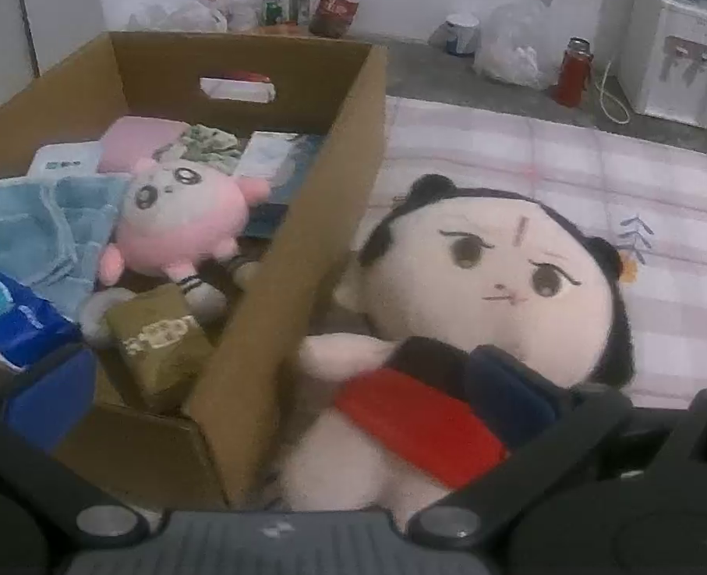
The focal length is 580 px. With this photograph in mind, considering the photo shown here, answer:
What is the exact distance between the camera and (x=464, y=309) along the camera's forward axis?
311mm

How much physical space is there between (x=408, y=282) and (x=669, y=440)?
0.256 meters

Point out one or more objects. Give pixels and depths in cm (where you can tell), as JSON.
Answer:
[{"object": "water dispenser", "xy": [674, 48]}, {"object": "pink plush", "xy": [176, 221], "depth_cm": 42.5}, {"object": "pink-checked mat", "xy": [659, 189]}, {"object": "red sash", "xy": [423, 424], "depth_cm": 26.8}, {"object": "red bottle", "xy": [573, 72]}, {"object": "light blue towel", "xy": [35, 228]}]

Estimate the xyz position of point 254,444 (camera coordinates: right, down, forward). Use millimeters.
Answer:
(-52, 86, 309)

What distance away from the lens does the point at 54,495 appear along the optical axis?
6.1 centimetres

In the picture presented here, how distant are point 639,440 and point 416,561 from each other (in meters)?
0.047

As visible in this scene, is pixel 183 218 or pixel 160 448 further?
pixel 183 218

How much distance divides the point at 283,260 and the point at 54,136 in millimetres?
317

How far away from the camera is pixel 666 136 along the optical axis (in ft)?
4.843

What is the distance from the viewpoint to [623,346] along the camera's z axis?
32.1 centimetres

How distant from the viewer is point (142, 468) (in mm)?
279

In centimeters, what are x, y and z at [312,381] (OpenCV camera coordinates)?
(-2.1, 5.0, 30.9)

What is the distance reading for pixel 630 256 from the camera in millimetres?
510

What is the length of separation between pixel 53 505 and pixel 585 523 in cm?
6.2

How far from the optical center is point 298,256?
35.4 cm

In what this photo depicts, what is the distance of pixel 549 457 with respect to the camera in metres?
0.077

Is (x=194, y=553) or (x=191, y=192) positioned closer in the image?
(x=194, y=553)

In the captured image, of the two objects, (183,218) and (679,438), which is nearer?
(679,438)
